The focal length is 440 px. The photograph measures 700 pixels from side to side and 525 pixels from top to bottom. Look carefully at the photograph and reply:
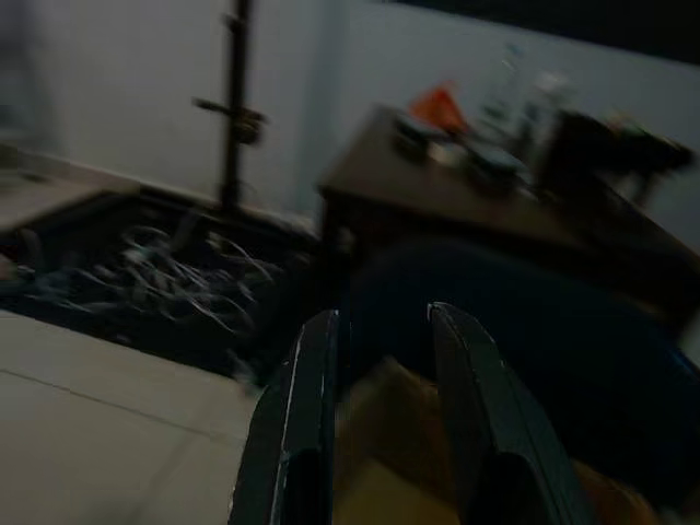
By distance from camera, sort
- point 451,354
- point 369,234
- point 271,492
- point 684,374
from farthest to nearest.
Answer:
point 369,234 → point 684,374 → point 451,354 → point 271,492

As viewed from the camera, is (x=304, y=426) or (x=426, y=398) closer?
(x=304, y=426)

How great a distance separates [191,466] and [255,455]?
0.992 meters

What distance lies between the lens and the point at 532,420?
0.071 metres

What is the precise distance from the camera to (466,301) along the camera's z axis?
51.3 centimetres

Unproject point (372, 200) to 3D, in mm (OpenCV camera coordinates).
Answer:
(36, -91, 726)

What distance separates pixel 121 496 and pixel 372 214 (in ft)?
2.354

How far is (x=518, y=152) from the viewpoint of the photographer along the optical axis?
0.977 metres

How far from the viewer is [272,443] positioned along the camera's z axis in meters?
0.068

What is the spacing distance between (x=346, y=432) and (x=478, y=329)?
403 mm

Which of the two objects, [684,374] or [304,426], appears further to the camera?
[684,374]

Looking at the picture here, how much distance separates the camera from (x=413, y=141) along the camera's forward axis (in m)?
1.050

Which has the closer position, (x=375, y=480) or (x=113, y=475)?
(x=375, y=480)

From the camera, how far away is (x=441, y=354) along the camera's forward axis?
9.8 centimetres

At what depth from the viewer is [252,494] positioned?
2.41 inches

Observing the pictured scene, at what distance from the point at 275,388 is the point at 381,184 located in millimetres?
723

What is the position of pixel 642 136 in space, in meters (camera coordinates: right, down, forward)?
(0.686, -0.281, 1.041)

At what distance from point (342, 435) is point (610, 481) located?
27.4cm

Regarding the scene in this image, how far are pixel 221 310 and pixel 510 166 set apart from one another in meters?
0.911

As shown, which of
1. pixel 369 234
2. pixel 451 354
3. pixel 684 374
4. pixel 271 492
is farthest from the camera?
pixel 369 234

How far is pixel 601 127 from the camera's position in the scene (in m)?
1.072

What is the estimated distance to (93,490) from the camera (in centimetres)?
84.6

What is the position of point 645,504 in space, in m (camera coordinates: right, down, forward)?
(0.289, 0.243, 0.435)
